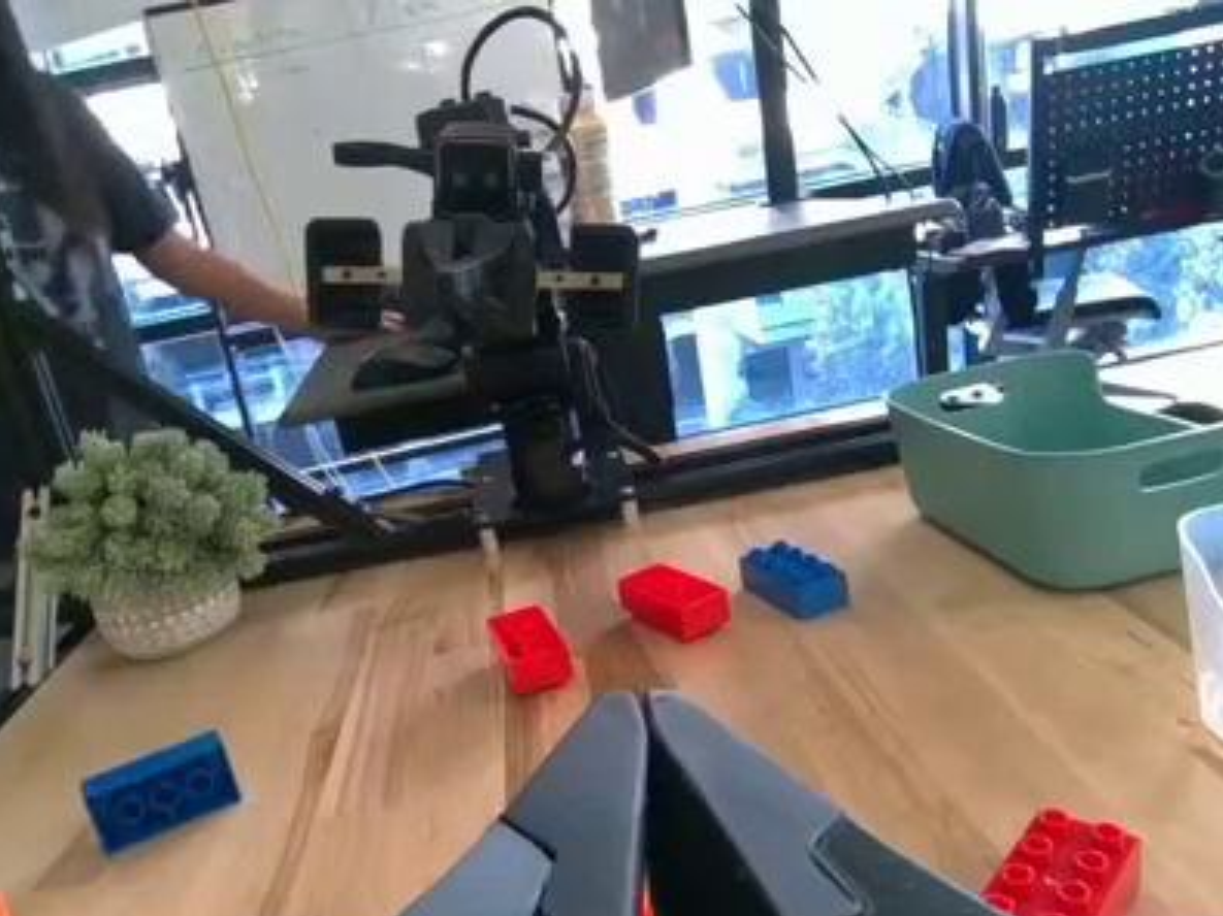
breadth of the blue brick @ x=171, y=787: 3.5 centimetres
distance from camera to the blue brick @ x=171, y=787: 46.0 centimetres
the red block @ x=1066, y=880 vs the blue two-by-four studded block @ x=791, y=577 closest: the red block
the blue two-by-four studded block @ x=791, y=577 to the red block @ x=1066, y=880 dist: 26.5 centimetres
